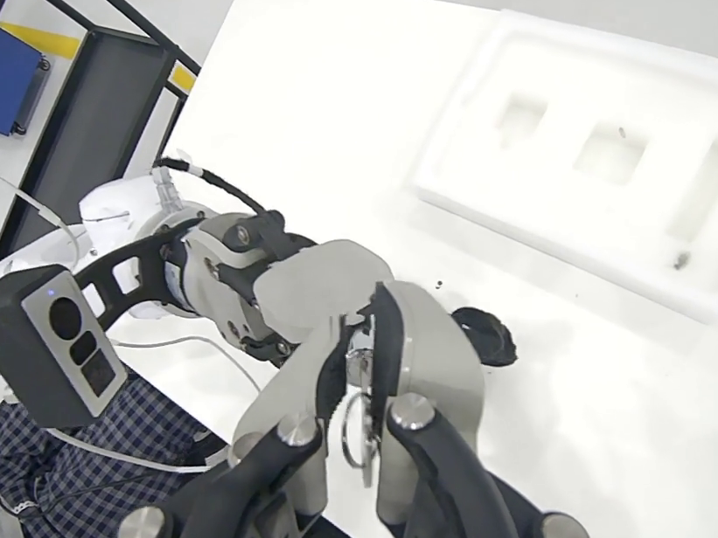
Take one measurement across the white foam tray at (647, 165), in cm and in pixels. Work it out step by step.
Actual span ≈ 22.0 cm
Edges: (570, 263), (664, 47)
Apparent span = sqrt((664 - 570)^2 + (263 - 47)^2) = 236 px
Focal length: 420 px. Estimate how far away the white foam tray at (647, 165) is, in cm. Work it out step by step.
Distance from the camera = focal length * actual span / apparent span = 420 * 22.0 / 236 = 39.2 cm
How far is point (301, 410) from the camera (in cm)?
9.3
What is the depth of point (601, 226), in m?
0.38
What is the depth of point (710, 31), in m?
0.90
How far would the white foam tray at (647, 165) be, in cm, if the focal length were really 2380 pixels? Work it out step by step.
Distance from the camera = focal length * actual span / apparent span = 2380 * 22.0 / 236 = 221.9 cm
